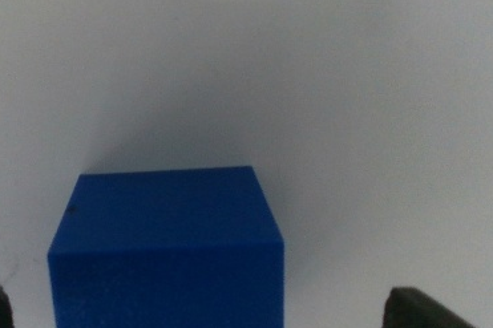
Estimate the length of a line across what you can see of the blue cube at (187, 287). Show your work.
Actual size: about 5.3 cm
Opposite edges: (52, 287), (282, 287)
Size in pixels = 282 - 52 = 230 px
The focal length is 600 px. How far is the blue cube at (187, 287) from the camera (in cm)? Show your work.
Distance from the camera = focal length * actual size / size in pixels = 600 * 5.3 / 230 = 13.8 cm
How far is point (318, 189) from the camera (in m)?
0.176
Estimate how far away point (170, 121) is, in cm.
17.0
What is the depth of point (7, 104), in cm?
17.1
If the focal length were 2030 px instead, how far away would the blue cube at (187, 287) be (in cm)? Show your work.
Distance from the camera = focal length * actual size / size in pixels = 2030 * 5.3 / 230 = 46.8 cm
